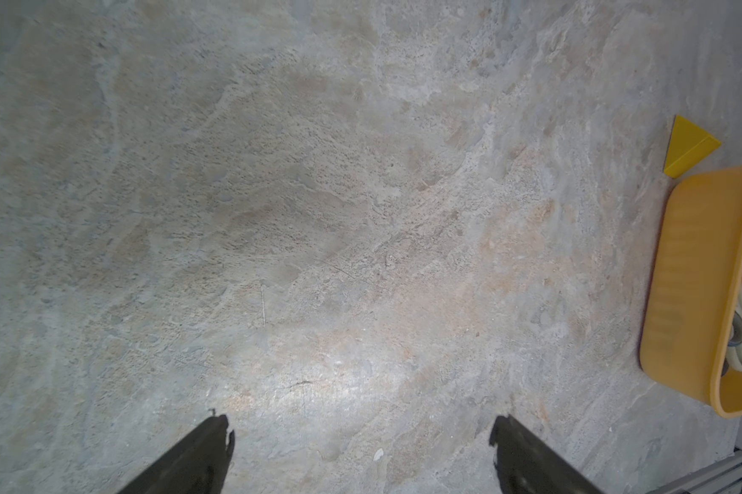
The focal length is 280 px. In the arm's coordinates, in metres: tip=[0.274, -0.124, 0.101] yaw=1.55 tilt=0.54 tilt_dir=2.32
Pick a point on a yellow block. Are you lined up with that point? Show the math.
Yellow block: pixel (694, 143)
Going straight down, the gripper lands at: (305, 338)
Gap right in the picture ~ 0.401 m
Gap up in the picture ~ 0.145 m
Picture right, in the arm's axes = (cos(yaw), sin(yaw)) = (cos(1.55), sin(1.55)) = (0.021, 1.000)
Picture up, in the arm's axes = (-sin(yaw), cos(yaw)) = (-1.000, 0.021)
Move = gap right * picture right + gap up * picture up = 0.401 * (0.021, 1.000) + 0.145 * (-1.000, 0.021) = (-0.137, 0.404) m
New position = tip + move = (0.274, -0.124) + (-0.137, 0.404) = (0.137, 0.280) m
Distance to move = sqrt((-0.137)**2 + 0.404**2) = 0.427 m
Lined up (within 0.02 m)? 0.427 >= 0.02, so no
